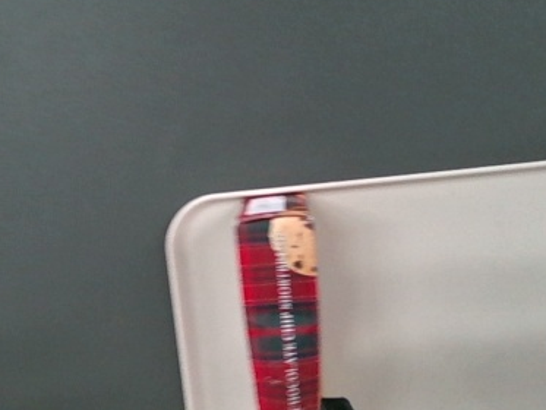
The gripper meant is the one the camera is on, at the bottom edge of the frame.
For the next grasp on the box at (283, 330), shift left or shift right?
right

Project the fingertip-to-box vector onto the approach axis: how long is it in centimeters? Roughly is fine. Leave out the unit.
9

